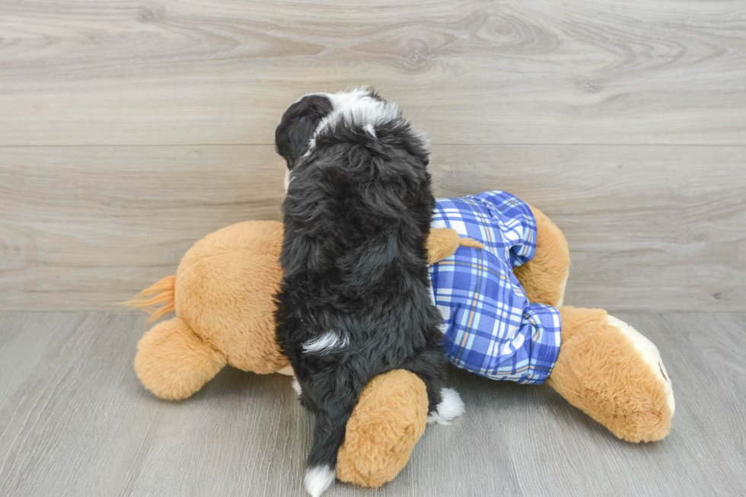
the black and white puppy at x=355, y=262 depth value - 0.493 metres
